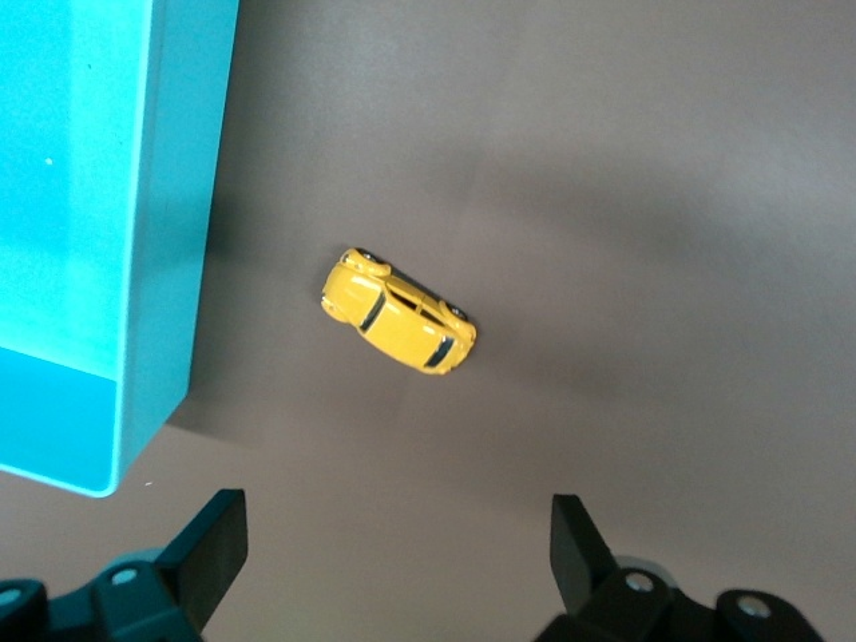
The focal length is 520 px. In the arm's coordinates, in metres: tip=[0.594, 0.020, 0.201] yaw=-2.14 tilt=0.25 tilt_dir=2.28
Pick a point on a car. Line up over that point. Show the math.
Car: pixel (399, 329)
Spot straight below the gripper: (435, 335)
Gap right in the image ≈ -0.022 m
Gap up in the image ≈ 0.005 m
Image right, in the arm's axes = (cos(yaw), sin(yaw)) = (cos(-2.14), sin(-2.14)) = (-0.539, -0.842)
Image up, in the arm's axes = (-sin(yaw), cos(yaw)) = (0.842, -0.539)
Move = gap right * image right + gap up * image up = -0.022 * (-0.539, -0.842) + 0.005 * (0.842, -0.539) = (0.016, 0.016) m
Goal = tip + move = (0.594, 0.020) + (0.016, 0.016) = (0.610, 0.036) m
Distance to move = sqrt(0.016^2 + 0.016^2) = 0.023 m
Lined up already (within 0.02 m)? 0.023 >= 0.02, so no
